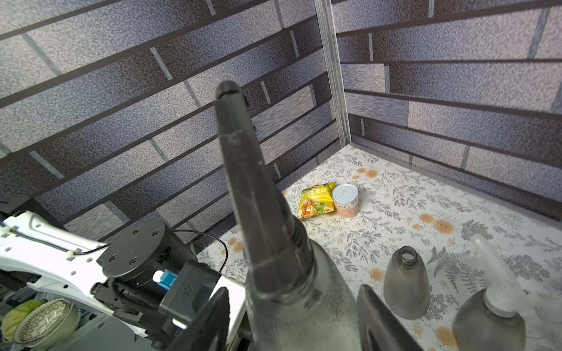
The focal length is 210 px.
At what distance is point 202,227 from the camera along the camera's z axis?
0.756m

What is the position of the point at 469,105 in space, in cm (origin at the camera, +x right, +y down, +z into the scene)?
(45.2, -15.7, 48.2)

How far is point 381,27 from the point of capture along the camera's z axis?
0.565 m

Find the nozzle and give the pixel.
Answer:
(248, 184)

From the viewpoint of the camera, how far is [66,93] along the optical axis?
1.559 feet

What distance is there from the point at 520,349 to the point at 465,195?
36.4 centimetres

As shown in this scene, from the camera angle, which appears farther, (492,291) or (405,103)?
(405,103)

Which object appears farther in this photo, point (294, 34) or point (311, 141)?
point (311, 141)

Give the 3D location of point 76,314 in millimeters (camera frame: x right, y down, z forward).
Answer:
(-602, 384, 647)

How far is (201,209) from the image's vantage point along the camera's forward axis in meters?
0.728

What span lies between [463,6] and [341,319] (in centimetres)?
59.7

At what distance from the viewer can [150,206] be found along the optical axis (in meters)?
0.643

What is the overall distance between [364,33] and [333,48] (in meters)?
0.131

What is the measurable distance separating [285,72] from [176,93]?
1.114 ft

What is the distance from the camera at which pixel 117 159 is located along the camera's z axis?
1.844 ft

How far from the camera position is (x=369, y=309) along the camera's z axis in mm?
73

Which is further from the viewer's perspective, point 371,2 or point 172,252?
point 371,2

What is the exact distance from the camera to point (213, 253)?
2.246ft
